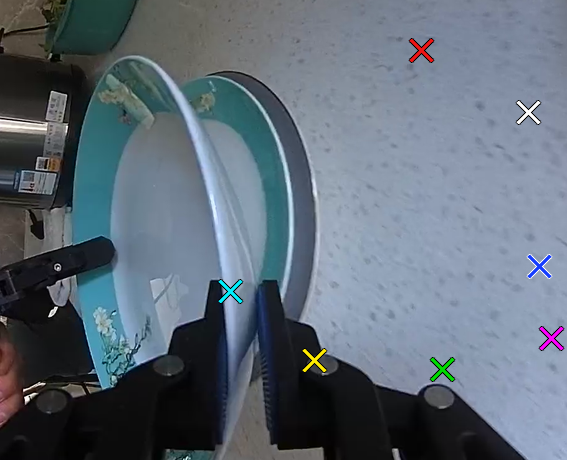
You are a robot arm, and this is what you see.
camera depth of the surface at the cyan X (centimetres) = 10.3
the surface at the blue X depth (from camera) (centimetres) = 11.0
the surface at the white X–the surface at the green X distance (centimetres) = 10.0
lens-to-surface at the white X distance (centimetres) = 10.9
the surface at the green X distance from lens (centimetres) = 13.6
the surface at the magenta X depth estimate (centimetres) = 10.5
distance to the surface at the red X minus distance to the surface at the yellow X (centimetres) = 5.4
